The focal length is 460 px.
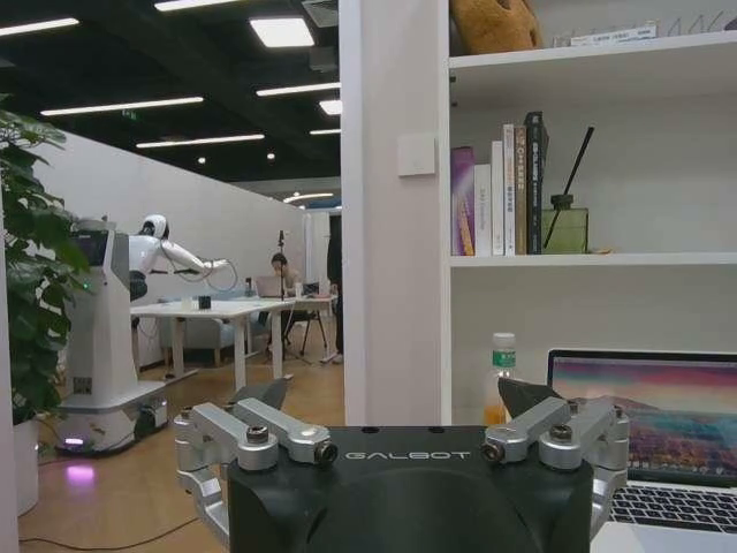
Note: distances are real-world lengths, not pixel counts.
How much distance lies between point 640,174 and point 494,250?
390 millimetres

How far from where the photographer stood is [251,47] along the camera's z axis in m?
5.64

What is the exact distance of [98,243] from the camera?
2515mm

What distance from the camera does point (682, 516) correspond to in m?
0.59

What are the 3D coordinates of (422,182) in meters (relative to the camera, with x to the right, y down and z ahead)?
(0.126, -0.228, 1.044)

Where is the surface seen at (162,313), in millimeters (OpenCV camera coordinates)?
(-1452, 227, 3241)

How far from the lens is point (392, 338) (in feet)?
3.54

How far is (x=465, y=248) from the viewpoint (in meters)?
0.85

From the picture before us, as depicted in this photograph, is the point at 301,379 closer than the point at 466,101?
No

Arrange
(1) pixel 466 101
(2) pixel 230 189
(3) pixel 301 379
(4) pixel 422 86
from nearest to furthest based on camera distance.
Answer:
(1) pixel 466 101
(4) pixel 422 86
(3) pixel 301 379
(2) pixel 230 189

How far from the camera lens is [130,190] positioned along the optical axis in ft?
13.96

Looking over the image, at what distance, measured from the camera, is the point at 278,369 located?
382.1cm

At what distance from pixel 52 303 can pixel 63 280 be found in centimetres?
13.2

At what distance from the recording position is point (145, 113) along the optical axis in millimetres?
6963

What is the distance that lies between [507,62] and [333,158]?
5871mm

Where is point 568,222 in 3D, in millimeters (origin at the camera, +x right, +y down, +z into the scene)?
(379, -111, 852)

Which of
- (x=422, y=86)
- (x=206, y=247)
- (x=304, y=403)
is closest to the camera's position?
(x=422, y=86)

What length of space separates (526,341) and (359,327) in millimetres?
378

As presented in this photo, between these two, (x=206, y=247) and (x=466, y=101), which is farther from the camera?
(x=206, y=247)

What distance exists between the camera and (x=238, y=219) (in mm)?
6002

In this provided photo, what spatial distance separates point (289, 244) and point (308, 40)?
7.848 ft

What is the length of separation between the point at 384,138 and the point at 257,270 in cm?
550.1

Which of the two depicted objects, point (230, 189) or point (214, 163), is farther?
point (214, 163)
